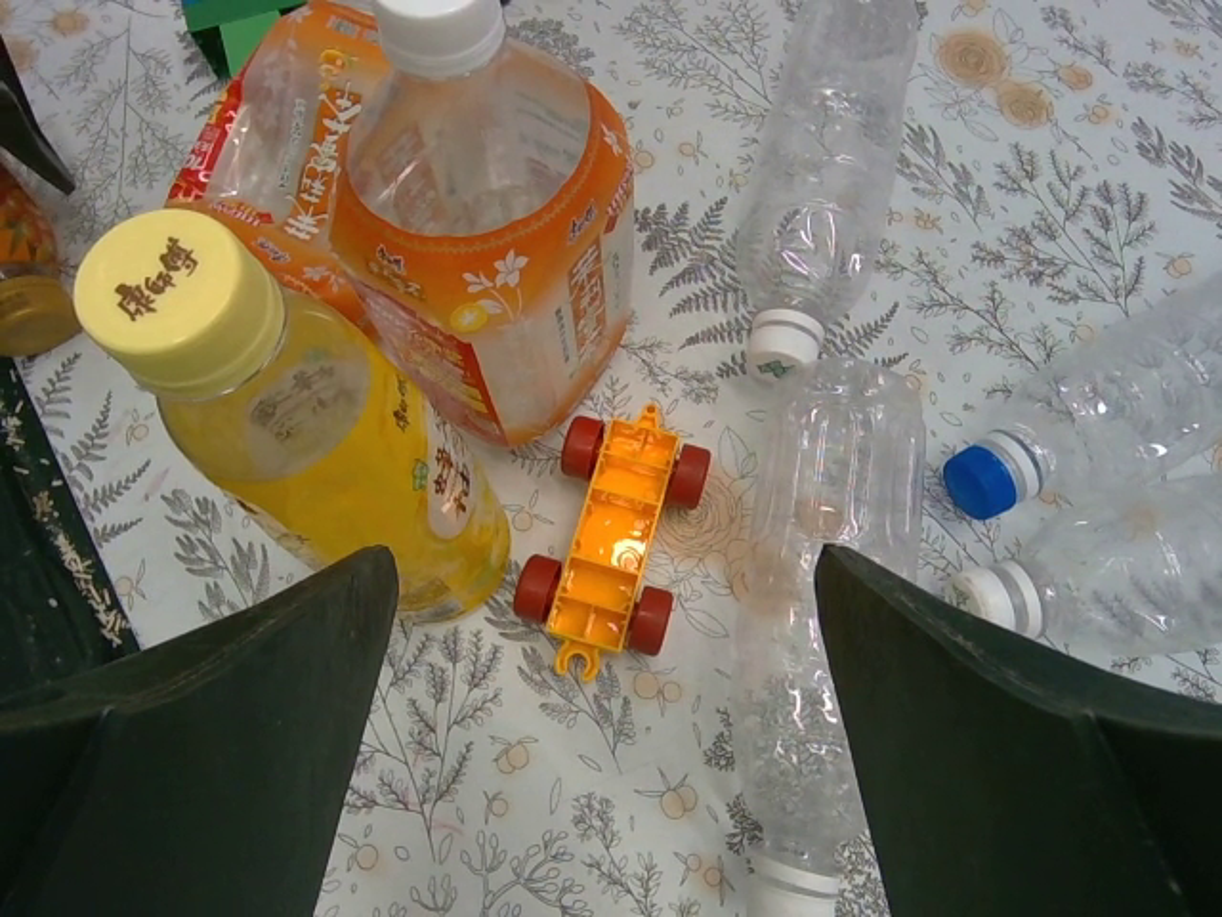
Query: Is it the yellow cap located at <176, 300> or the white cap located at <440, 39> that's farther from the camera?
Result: white cap
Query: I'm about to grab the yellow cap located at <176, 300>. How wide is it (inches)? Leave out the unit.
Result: 1.3
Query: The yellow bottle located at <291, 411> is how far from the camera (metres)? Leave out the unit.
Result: 0.150
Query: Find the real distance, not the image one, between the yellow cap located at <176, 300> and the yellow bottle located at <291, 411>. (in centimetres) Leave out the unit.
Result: 3.1
